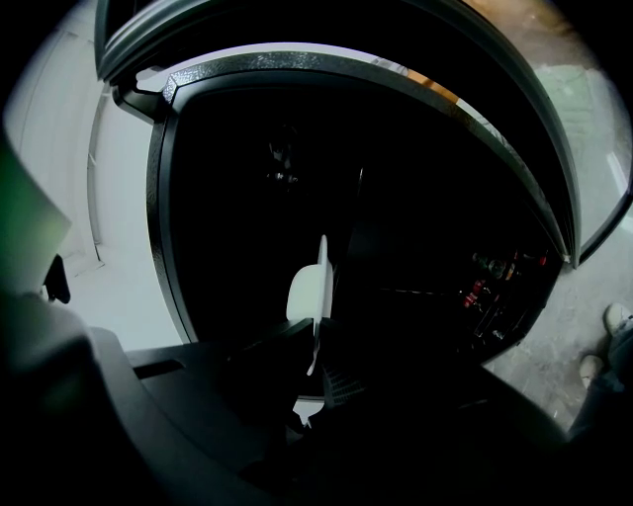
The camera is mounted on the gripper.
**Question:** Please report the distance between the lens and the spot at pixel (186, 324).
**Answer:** 10.9 cm, roughly.

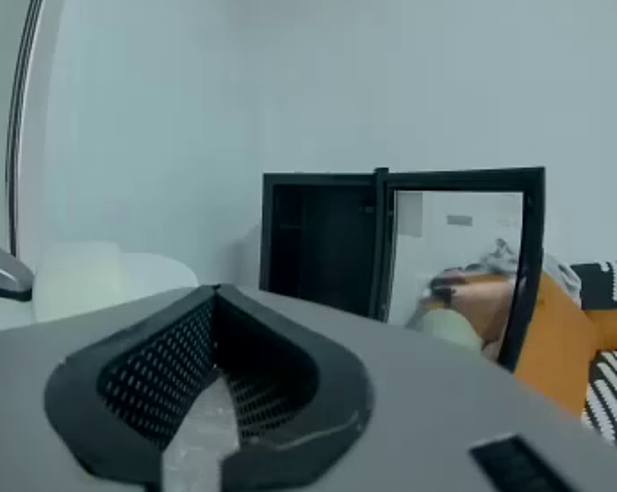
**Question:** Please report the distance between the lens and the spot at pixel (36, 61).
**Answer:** 33.6 cm, roughly.

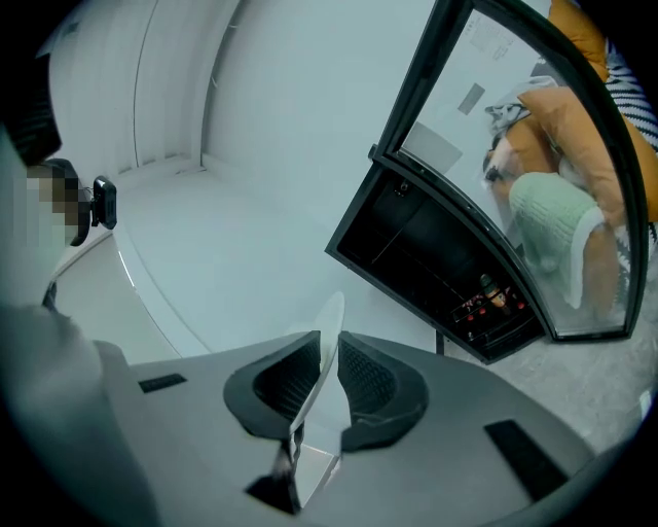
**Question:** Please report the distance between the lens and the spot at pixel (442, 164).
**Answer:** 24.4 cm, roughly.

